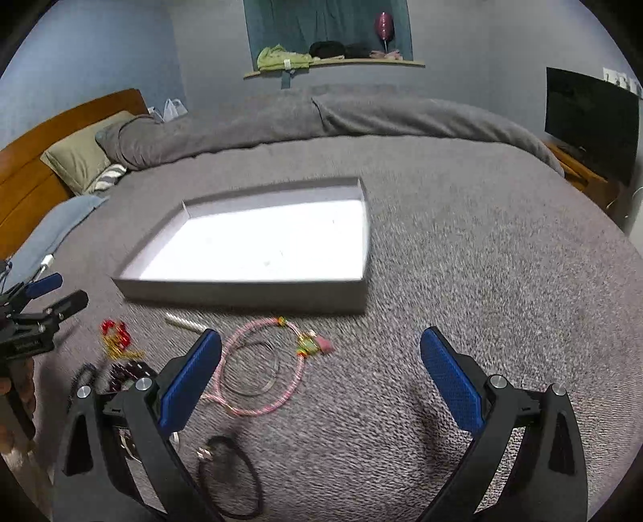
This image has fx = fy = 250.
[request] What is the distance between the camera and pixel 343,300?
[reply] 0.179 metres
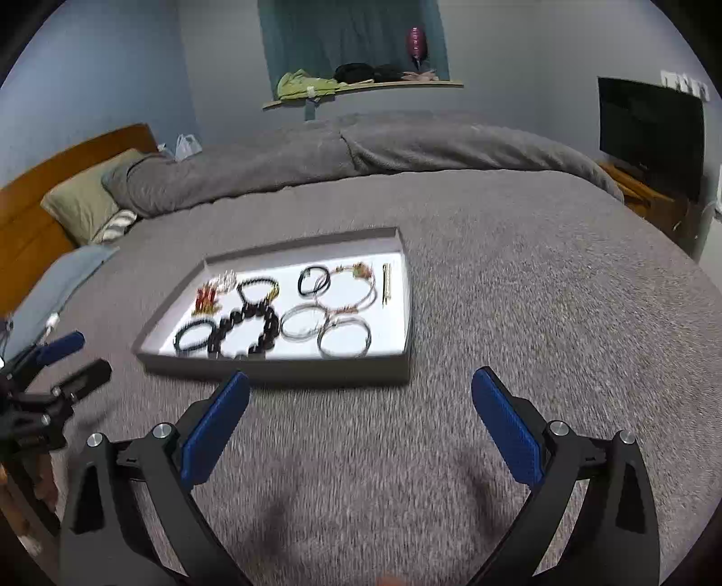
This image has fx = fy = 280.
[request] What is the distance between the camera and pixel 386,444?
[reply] 0.154 metres
